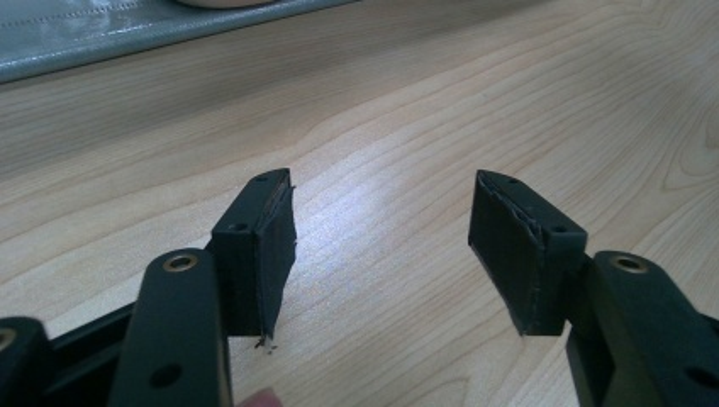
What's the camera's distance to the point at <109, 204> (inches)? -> about 5.4 in
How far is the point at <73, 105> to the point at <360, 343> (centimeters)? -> about 15.1 cm
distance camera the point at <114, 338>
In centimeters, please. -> about 7.0 cm
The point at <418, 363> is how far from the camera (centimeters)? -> about 13.8 cm
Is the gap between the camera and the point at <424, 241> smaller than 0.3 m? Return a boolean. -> true
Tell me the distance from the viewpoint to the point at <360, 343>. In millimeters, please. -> about 137 mm
